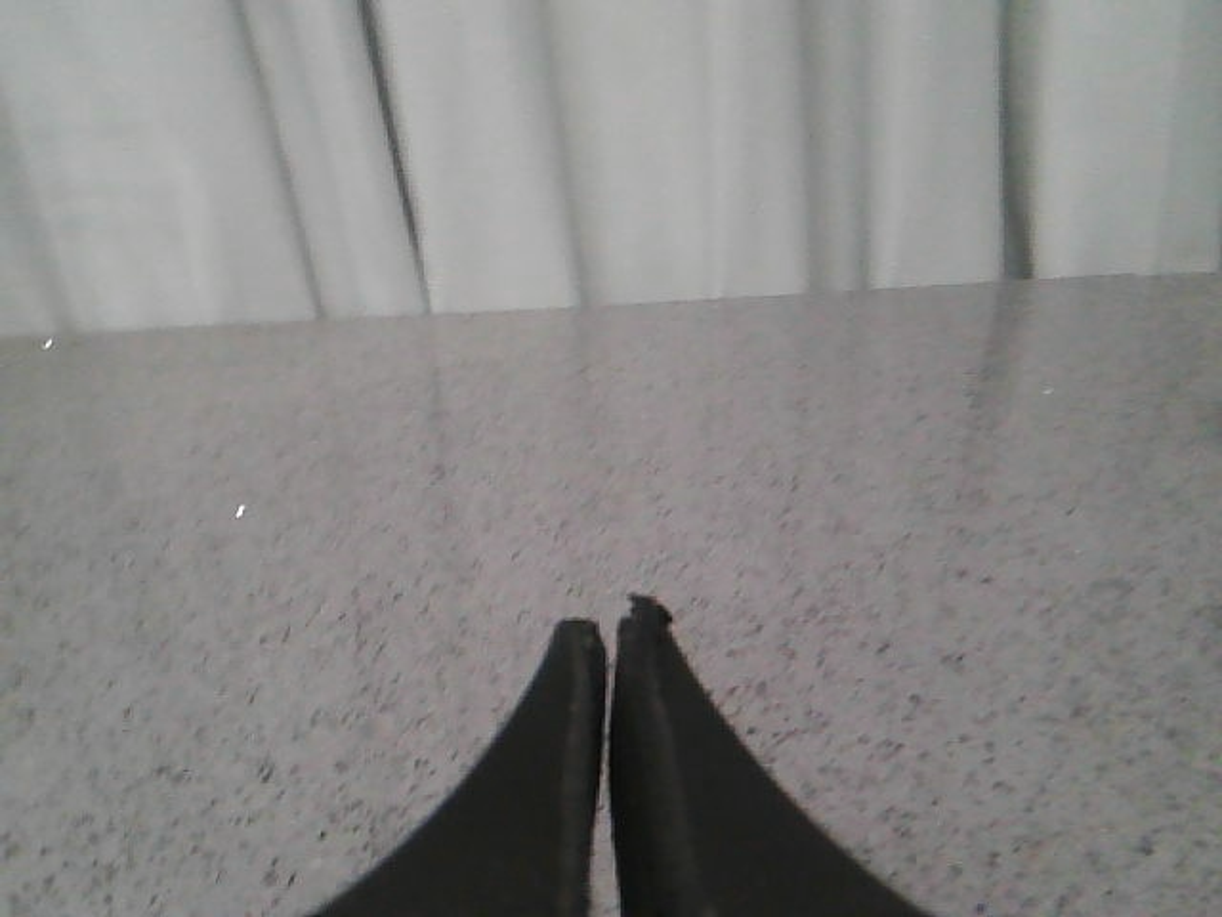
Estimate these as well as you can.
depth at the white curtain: 58.0cm
